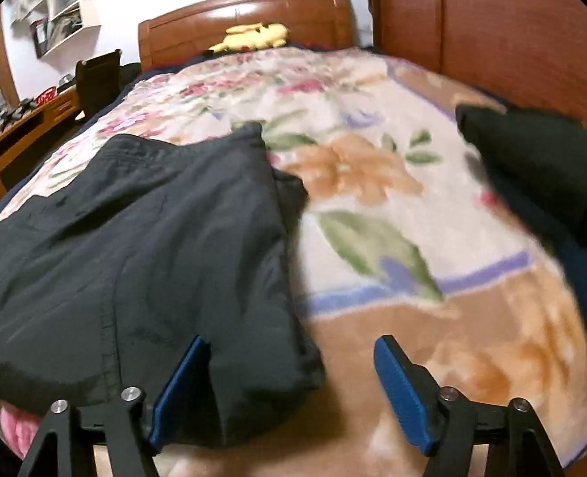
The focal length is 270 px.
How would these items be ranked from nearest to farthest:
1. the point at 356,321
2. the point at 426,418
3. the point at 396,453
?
the point at 426,418
the point at 396,453
the point at 356,321

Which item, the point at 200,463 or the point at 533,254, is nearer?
the point at 200,463

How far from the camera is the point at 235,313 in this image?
0.387ft

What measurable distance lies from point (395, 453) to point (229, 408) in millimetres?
71

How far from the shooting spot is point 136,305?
4.93 inches

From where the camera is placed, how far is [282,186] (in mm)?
204

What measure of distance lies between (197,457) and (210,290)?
0.079m

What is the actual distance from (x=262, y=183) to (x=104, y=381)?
147mm

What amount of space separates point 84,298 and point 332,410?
0.489ft

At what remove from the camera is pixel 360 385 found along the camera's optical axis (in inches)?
4.31

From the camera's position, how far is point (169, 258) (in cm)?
14.2

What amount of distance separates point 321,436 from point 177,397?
0.062 m

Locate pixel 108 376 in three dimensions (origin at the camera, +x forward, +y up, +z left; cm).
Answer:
(10.0, -6.3, 8.8)

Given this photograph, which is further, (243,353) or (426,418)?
(243,353)

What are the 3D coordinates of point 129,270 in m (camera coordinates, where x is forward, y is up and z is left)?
(0.139, -0.016, 0.093)

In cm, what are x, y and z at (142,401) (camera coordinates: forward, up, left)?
(6.5, -4.7, 4.6)

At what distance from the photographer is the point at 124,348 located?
11.0 centimetres

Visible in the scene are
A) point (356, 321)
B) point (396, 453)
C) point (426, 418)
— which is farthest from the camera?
point (356, 321)

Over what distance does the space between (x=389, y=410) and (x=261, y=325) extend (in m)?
0.067

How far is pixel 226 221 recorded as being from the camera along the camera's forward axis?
155mm

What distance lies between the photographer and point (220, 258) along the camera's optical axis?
138 mm

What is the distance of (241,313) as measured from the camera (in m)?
0.118

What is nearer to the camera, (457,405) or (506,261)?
(457,405)
